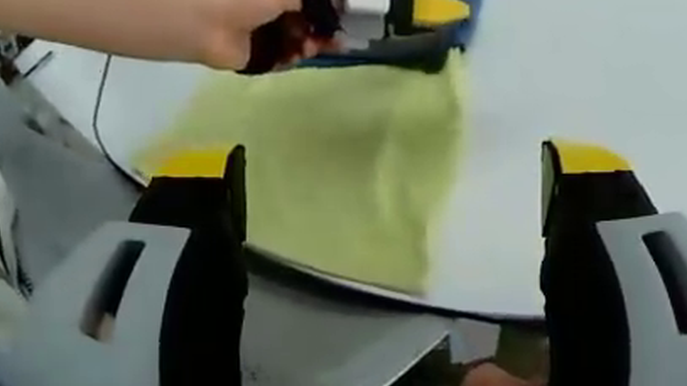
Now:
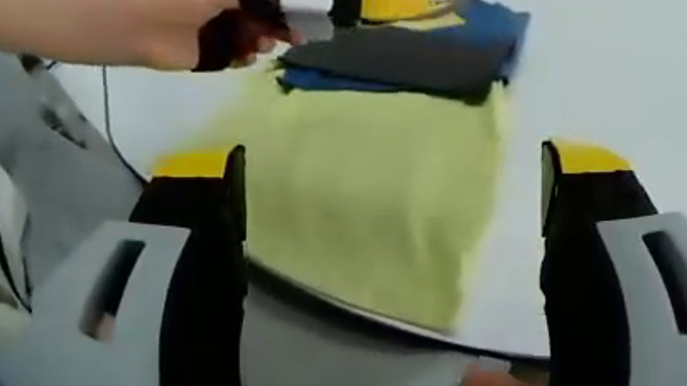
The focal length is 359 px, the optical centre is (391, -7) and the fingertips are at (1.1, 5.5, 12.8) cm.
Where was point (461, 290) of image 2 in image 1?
[428, 254]
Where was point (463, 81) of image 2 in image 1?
[420, 51]
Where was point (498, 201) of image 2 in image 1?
[460, 166]
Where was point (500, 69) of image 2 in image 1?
[457, 37]
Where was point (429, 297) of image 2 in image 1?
[399, 262]
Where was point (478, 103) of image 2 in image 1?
[435, 71]
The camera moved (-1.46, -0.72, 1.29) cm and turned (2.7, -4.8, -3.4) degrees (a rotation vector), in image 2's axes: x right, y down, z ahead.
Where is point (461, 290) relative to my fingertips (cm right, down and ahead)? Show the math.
Match in image 1: (428, 254)
Lens distortion: too large to triangulate
Depth ≈ 16.9 cm
Right of the camera ≈ 4.6 cm
Down from the camera ≈ 19.3 cm
From the fingertips = (right, down, depth) − fingertips = (4.6, 19.3, 16.9) − (1.1, 5.5, 12.8) = (3.5, 13.8, 4.1) cm
Would the fingertips close on that exact spot? no
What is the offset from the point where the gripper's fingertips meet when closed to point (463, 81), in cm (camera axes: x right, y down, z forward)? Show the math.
Match in image 1: (420, 51)
Lens distortion: too large to triangulate
Depth ≈ 36.4 cm
Right of the camera ≈ 7.6 cm
Down from the camera ≈ 9.4 cm
From the fingertips = (right, down, depth) − fingertips = (7.6, 9.4, 36.4) − (1.1, 5.5, 12.8) = (6.5, 3.9, 23.6) cm
Would the fingertips close on that exact spot? no
